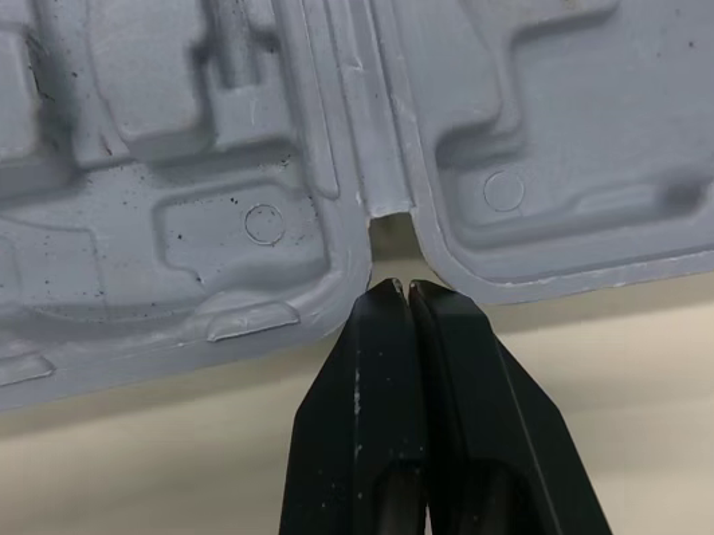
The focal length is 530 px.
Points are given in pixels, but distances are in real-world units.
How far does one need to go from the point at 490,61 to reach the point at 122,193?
0.272ft

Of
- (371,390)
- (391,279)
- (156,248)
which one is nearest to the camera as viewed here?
(371,390)

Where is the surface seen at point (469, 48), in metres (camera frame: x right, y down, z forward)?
(0.022, -0.043, 0.102)

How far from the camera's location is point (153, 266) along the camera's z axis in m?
0.114

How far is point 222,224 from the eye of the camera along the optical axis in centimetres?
11.4

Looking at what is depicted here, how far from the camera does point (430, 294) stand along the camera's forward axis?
0.085 m

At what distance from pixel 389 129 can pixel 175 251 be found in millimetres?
53

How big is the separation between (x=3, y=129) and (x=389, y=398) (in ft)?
0.304

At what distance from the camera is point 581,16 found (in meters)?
0.111

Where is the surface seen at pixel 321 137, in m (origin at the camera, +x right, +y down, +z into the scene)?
(-0.007, -0.024, 0.098)

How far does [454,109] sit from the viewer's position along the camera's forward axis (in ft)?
0.337

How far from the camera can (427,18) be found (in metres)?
0.100

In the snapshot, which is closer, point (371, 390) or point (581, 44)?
point (371, 390)

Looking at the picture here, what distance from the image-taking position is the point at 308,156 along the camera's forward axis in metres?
0.100

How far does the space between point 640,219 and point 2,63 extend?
132 millimetres

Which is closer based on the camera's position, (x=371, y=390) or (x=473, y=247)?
(x=371, y=390)

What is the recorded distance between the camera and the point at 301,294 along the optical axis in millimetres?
99

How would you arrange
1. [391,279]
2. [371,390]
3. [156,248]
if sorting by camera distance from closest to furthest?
[371,390], [391,279], [156,248]

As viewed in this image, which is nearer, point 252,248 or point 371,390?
point 371,390

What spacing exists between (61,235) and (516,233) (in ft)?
0.325

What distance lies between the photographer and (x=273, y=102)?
10.7 cm

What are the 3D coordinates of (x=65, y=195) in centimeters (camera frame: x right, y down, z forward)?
(-6.4, -1.6, 11.4)
